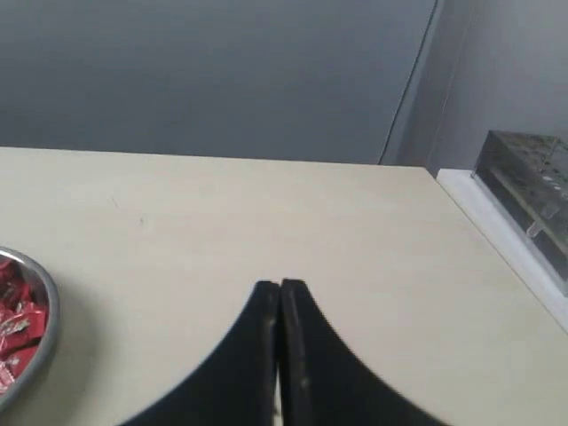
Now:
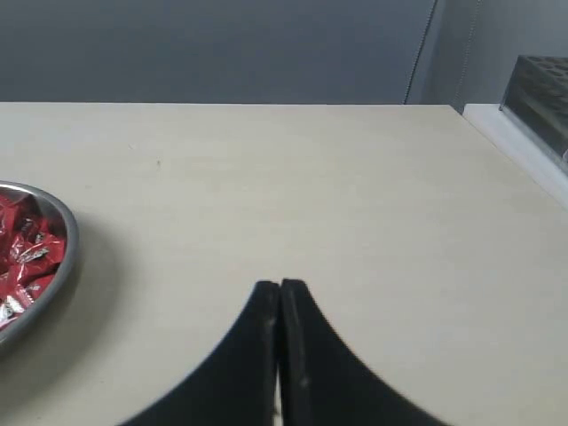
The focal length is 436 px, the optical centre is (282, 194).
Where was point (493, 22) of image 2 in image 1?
[468, 88]
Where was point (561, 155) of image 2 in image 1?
[525, 231]
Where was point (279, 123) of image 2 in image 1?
[262, 180]
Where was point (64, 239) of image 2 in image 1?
[45, 308]
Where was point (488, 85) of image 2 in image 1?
[462, 145]
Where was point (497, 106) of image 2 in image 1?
[469, 172]
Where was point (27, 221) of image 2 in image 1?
[9, 286]
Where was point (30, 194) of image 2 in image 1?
[14, 260]
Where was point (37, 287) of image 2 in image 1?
[17, 360]
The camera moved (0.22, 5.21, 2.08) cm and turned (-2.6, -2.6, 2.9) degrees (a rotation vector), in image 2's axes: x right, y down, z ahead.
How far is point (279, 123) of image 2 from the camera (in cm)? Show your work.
Same point in image 1: (262, 180)
Lens distortion: small
Corrected for the turn = (262, 180) rotated by (2.6, 2.6, -2.9) degrees = (281, 161)
Shift in y = 161 - 123 = 38 px
Pixels from centre = 161 - 194 = -33 px
Depth = (focal length * move down - pixels from centre * move ahead) / shift = (436 * 5.21 - (-33) * 2.08) / 38 = (2271.56 - (-68.64)) / 38 = 2340.2 / 38 = 61.6 cm
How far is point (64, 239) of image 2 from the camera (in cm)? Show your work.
Same point in image 1: (45, 308)
Lens distortion: small
Corrected for the turn = (45, 308) rotated by (2.6, 2.6, -2.9) degrees = (78, 296)
Shift in y = 296 - 239 = 57 px
Pixels from centre = 296 - 194 = 102 px
Depth = (focal length * move down - pixels from centre * move ahead) / shift = (436 * 5.21 - 102 * 2.08) / 57 = (2271.56 - 212.16) / 57 = 2059.4 / 57 = 36.1 cm
